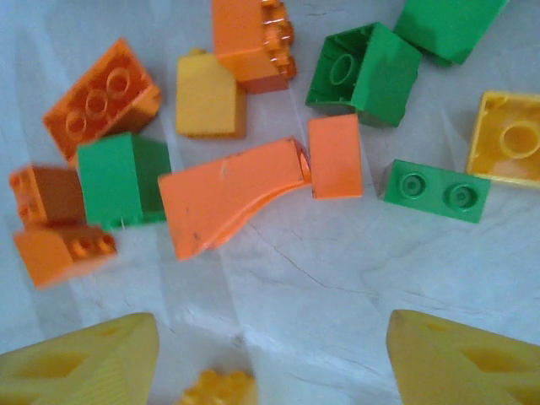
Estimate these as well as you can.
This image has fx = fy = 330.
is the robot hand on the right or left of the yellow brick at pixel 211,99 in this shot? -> right
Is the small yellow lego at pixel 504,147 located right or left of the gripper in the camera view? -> right
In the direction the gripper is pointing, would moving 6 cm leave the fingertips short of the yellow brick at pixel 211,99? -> Yes.
